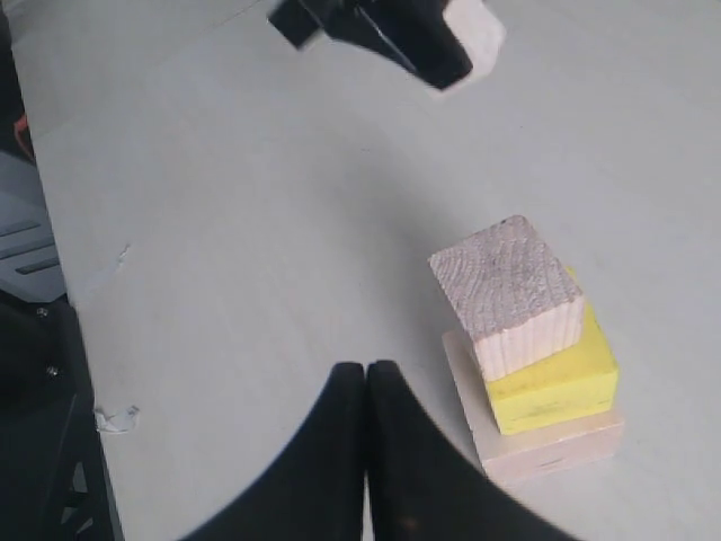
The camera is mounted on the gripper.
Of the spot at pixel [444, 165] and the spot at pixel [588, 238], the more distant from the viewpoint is the spot at pixel [444, 165].
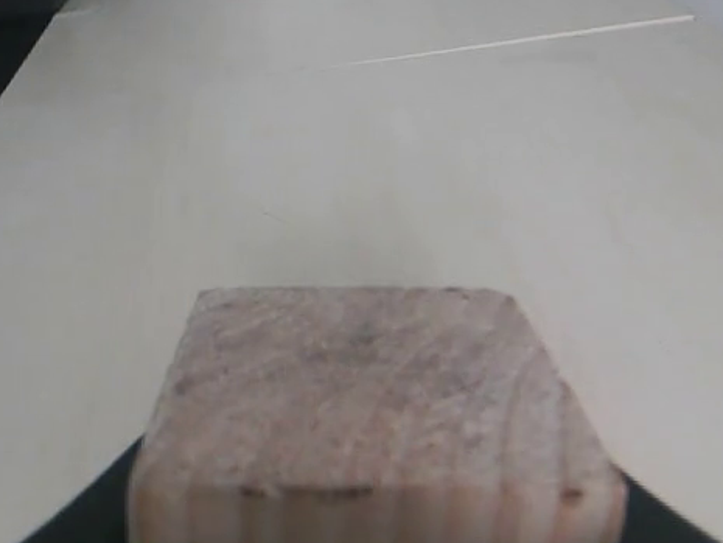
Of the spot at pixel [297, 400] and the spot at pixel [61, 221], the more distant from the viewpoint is the spot at pixel [61, 221].
